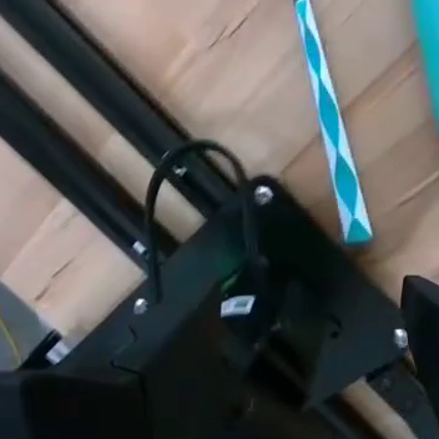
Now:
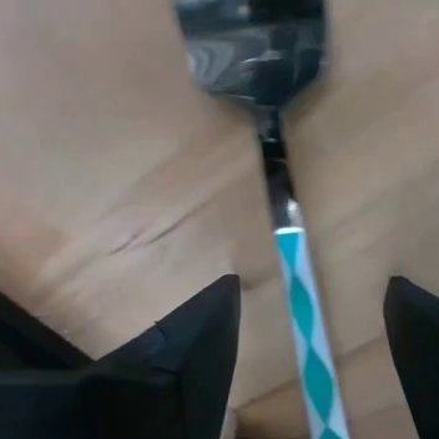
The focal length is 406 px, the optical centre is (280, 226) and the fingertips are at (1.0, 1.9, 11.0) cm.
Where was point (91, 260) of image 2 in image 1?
[197, 56]
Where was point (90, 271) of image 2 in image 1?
[196, 65]
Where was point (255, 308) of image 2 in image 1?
[287, 78]
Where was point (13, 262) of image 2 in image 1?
[154, 66]
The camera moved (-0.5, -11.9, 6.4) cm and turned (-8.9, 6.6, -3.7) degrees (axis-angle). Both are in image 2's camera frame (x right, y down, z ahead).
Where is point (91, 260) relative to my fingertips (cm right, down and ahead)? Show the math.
Same point in image 1: (197, 56)
Lens distortion: small
Without the rotation = (197, 56) rotated by (8.9, -6.6, 3.7) degrees = (152, -38)
Shift in y = -38 - 260 = -298 px
Pixels from centre = -38 - 226 = -264 px
Depth = (focal length * move down - pixels from centre * move ahead) / shift = (406 * (-11.9) - (-264) * 6.4) / (-298) = (-4831.4 - (-1689.6)) / (-298) = -3141.8 / (-298) = 10.5 cm
Right of the camera = (x - centre x) * depth / focal length = (91 - 280) * 10.5 / 406 = -4.9 cm
Down from the camera = (y - centre y) * depth / focal length = (260 - 226) * 10.5 / 406 = 0.9 cm
Offset = (right, down, depth) - fingertips = (-4.9, 0.9, 10.5) - (1.0, 1.9, 11.0) = (-5.9, -1.0, -0.5) cm
Between the fingers? no
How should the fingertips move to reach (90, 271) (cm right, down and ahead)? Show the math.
Same point in image 1: (196, 65)
Lens distortion: small
Without the rotation = (196, 65) rotated by (8.9, -6.6, 3.7) degrees = (151, -28)
Shift in y = -28 - 271 = -299 px
Pixels from centre = -28 - 226 = -254 px
Depth = (focal length * move down - pixels from centre * move ahead) / shift = (406 * (-11.9) - (-254) * 6.4) / (-299) = (-4831.4 - (-1625.6)) / (-299) = -3205.8 / (-299) = 10.7 cm
Right of the camera = (x - centre x) * depth / focal length = (90 - 280) * 10.7 / 406 = -5.0 cm
Down from the camera = (y - centre y) * depth / focal length = (271 - 226) * 10.7 / 406 = 1.2 cm
Offset = (right, down, depth) - fingertips = (-5.0, 1.2, 10.7) - (1.0, 1.9, 11.0) = (-6.0, -0.7, -0.3) cm
Between the fingers? no
